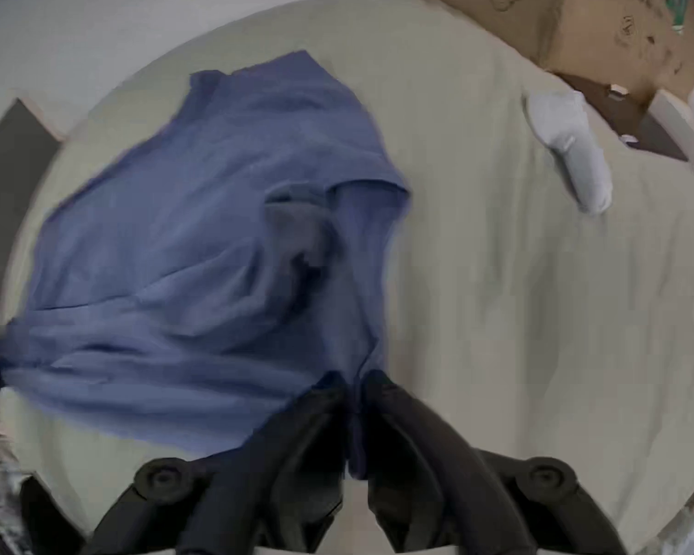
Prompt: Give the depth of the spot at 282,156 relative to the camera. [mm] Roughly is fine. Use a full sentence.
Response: The distance from the camera to the spot at 282,156 is 172 mm.

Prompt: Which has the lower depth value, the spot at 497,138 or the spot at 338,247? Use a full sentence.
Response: Comparing the spot at 497,138 with the spot at 338,247, the nearer to the camera is the spot at 338,247.

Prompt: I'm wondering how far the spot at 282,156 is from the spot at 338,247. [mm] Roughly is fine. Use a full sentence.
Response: The Euclidean distance from the spot at 338,247 to the spot at 282,156 measures 84 mm.

